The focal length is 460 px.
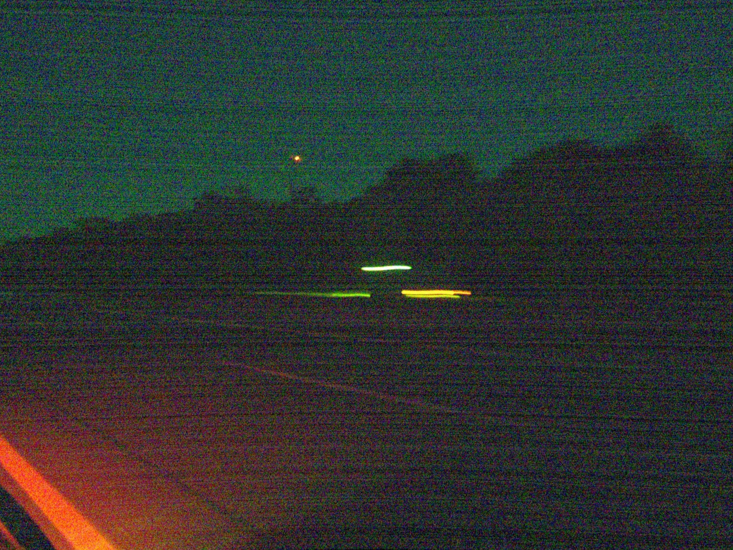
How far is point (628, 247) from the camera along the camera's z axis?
141 ft

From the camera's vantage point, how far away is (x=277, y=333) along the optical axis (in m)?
11.7

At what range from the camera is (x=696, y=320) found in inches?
295

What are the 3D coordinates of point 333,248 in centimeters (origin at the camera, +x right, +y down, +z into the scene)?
(-569, -451, 7866)

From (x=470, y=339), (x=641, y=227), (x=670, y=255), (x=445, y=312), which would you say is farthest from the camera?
(x=641, y=227)

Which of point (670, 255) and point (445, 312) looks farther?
point (670, 255)

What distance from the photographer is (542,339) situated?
9.03 metres

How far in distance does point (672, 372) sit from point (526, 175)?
61947 mm

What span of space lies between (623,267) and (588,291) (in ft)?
8.17

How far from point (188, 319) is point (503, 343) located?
1109cm

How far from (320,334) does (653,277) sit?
2384 cm

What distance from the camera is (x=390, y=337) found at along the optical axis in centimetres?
1068

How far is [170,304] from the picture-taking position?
19442 mm

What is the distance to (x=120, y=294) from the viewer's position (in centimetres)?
2312

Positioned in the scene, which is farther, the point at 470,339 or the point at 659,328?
the point at 470,339

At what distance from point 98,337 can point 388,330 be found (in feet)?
24.0

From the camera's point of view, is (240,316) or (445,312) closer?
(445,312)

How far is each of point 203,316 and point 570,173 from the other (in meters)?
61.9

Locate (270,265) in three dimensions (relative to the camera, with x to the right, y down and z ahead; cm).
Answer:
(-1444, -133, 6819)

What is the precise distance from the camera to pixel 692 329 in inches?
297

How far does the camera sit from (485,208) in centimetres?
5162

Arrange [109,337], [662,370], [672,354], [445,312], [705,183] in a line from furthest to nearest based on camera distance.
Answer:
[705,183], [109,337], [445,312], [672,354], [662,370]

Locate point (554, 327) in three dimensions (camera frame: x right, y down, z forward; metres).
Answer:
(3.70, 1.00, 9.02)
